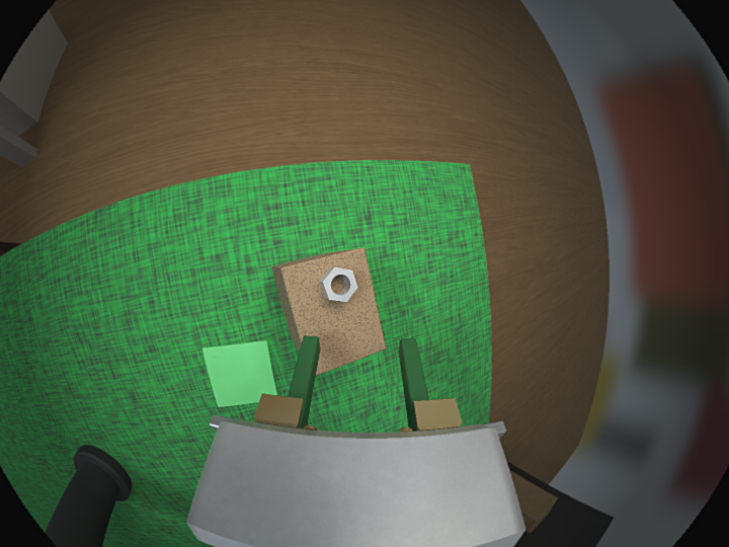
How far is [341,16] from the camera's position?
2.862 feet

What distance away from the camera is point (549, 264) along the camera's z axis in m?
1.611

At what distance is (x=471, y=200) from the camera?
0.338 metres

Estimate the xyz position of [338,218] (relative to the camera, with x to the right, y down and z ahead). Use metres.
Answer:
(-0.027, -0.057, 0.259)

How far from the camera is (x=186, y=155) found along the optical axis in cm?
68.4

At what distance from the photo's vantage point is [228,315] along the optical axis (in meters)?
0.217

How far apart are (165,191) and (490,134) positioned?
5.496 ft

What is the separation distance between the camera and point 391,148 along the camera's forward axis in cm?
101.1

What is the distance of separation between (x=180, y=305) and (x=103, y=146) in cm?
101.8

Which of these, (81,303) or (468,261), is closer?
(81,303)

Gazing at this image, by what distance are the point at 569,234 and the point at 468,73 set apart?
5.385 feet

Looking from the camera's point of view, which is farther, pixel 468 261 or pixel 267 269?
pixel 468 261

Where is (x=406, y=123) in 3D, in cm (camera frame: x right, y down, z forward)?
(19.5, -69.9, 104.0)

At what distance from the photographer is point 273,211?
0.761 feet

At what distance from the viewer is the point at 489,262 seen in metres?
1.282

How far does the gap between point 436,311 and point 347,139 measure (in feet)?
2.830

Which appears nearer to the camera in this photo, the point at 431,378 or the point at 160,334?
the point at 160,334
